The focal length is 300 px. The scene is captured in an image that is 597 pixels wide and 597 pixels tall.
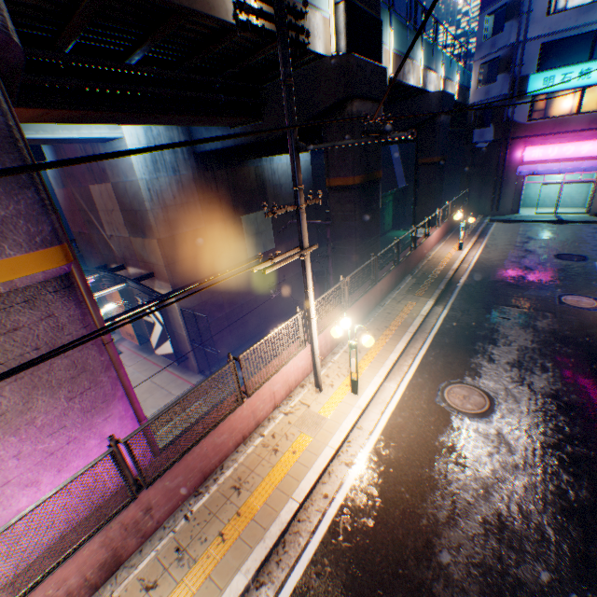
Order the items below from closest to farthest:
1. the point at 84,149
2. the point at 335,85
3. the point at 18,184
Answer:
the point at 18,184
the point at 335,85
the point at 84,149

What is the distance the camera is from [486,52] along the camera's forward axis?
23.0 meters

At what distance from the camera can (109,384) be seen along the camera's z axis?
19.9ft

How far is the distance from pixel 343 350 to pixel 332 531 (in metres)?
5.37

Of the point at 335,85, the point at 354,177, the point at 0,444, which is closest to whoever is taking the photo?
the point at 0,444

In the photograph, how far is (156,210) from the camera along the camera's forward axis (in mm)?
15688

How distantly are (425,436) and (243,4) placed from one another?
9000mm

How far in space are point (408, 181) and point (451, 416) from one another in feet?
170

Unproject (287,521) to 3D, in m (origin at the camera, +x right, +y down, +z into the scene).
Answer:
(-0.20, 4.09, 5.47)

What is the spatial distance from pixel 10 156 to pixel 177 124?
9.23 meters

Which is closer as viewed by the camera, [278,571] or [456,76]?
[278,571]

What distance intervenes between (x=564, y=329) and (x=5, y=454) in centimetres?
1492

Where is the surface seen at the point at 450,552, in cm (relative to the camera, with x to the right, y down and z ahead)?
(252, 423, 496)

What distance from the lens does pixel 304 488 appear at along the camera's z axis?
599 cm

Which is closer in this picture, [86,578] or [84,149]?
[86,578]

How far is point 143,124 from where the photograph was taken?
11211 mm

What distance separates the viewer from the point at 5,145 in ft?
14.1

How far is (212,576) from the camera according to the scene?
4855 mm

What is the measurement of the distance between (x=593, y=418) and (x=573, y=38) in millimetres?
26133

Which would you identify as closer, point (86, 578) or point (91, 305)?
point (86, 578)

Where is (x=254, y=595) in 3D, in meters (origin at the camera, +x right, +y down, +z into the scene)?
(-0.70, 4.70, 4.73)

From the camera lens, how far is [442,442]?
6812mm

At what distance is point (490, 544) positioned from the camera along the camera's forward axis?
16.4 ft
